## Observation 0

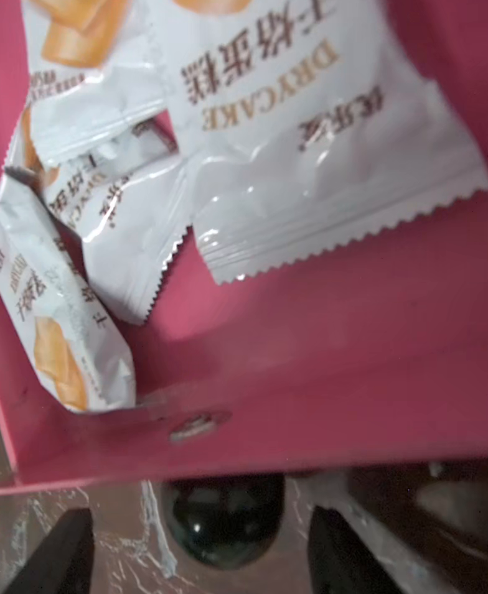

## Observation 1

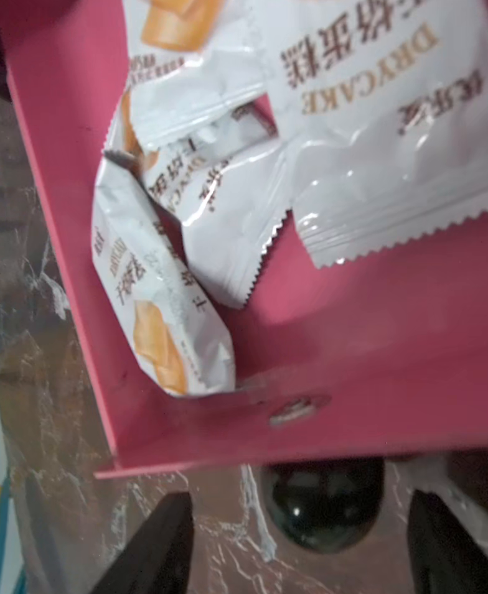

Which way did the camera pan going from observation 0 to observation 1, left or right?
Left.
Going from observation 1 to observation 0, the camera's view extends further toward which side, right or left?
Right.
